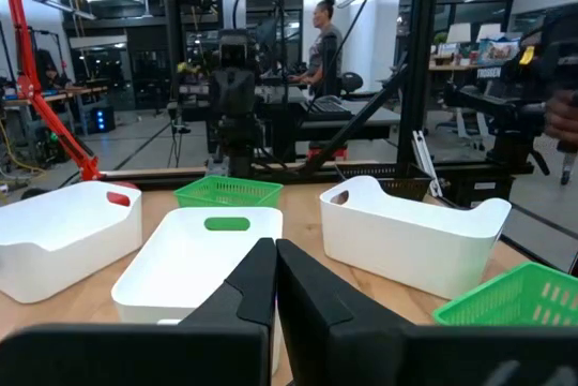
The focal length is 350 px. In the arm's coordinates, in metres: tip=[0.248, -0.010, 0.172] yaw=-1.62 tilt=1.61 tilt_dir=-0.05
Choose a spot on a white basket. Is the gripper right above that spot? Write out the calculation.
White basket: pixel (420, 242)
Going straight down, the gripper lands: below the image
Gap right in the image: about 0.174 m
Gap up in the image: about 0.236 m
Image right, in the arm's axes = (cos(yaw), sin(yaw)) = (cos(-1.62), sin(-1.62)) = (-0.049, -0.999)
Image up, in the arm's axes = (-sin(yaw), cos(yaw)) = (0.999, -0.049)
Move = gap right * image right + gap up * image up = 0.174 * (-0.049, -0.999) + 0.236 * (0.999, -0.049) = (0.227, -0.185) m
Target = tip + move = (0.248, -0.010) + (0.227, -0.185) = (0.475, -0.195) m
Length of the move = sqrt(0.227^2 + (-0.185)^2) = 0.293 m
Lined up (within 0.02 m)? 0.293 >= 0.02, so no
